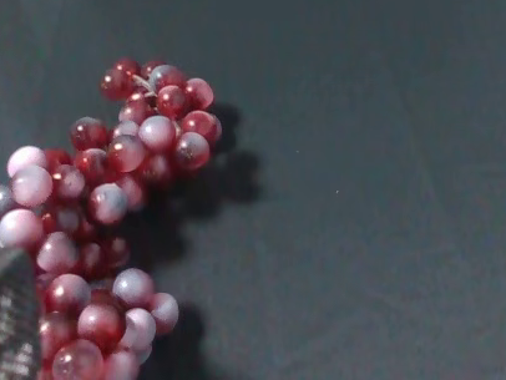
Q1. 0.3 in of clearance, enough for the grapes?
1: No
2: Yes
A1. 1: No

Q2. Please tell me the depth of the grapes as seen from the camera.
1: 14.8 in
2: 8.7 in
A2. 1: 14.8 in

